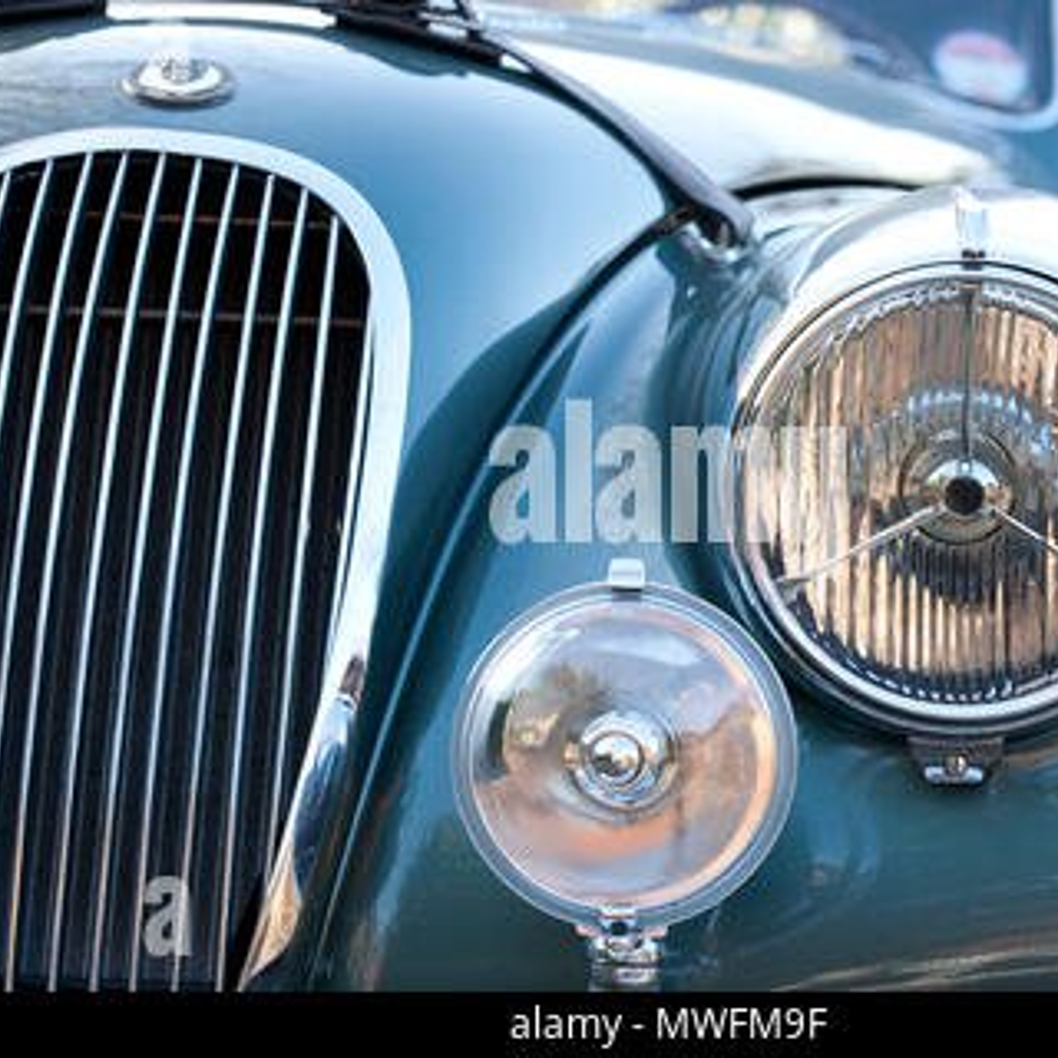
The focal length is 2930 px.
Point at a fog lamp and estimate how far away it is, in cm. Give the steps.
Location: (623, 762)
Edges: (623, 563), (623, 983)
Size in pixels = 983 - 563 = 420 px
True size ≈ 16.7 cm
Distance from the camera = focal length · true size / size in pixels = 2930 · 16.7 / 420 = 116.5 cm
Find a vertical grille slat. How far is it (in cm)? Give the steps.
Location: (18, 557)
Edges: (4, 986), (84, 166)
Size in pixels = √((84 - 4)² + (986 - 166)²) = 824 px
True size ≈ 36.6 cm
Distance from the camera = focal length · true size / size in pixels = 2930 · 36.6 / 824 = 130.1 cm
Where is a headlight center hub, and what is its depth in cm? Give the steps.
Location: (960, 487)
Edges: (904, 471), (1013, 504)
Size in pixels = √((1013 - 904)² + (504 - 471)²) = 114 px
True size ≈ 4.7 cm
Distance from the camera = focal length · true size / size in pixels = 2930 · 4.7 / 114 = 120.8 cm
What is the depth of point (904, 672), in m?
1.208
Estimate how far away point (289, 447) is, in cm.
129.2
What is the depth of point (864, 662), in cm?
120.8
